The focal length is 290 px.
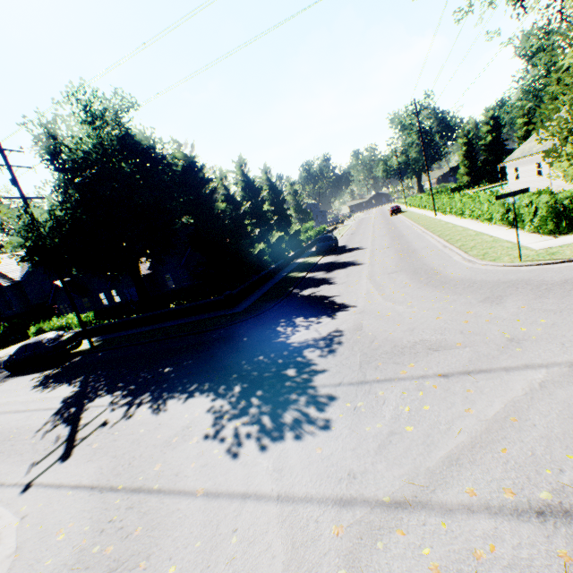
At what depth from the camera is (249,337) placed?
441 inches

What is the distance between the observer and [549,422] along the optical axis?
4.03 metres

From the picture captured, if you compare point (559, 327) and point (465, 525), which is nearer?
point (465, 525)

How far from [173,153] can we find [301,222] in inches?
2353

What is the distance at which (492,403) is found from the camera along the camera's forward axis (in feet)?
15.2

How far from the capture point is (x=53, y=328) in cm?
2283

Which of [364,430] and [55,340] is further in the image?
[55,340]

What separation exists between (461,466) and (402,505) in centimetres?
97

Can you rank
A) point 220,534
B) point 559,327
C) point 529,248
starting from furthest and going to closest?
point 529,248, point 559,327, point 220,534

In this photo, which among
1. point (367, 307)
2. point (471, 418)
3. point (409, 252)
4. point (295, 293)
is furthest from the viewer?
point (409, 252)

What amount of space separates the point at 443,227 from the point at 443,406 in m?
20.7

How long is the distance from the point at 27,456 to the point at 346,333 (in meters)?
9.17

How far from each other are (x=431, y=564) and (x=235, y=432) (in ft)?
12.6

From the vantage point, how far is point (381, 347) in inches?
292

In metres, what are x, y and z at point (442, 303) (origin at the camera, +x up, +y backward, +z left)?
(-0.52, -8.95, -4.88)

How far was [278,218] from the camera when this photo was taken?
105 feet

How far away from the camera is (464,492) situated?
347 centimetres

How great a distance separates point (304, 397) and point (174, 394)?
4240 mm

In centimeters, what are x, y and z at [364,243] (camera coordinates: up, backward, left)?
(402, -2708, -740)

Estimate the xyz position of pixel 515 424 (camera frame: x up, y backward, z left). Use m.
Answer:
(-2.00, -4.15, -3.31)

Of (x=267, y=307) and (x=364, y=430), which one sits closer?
(x=364, y=430)

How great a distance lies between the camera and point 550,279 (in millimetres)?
8328

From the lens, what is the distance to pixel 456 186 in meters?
60.1
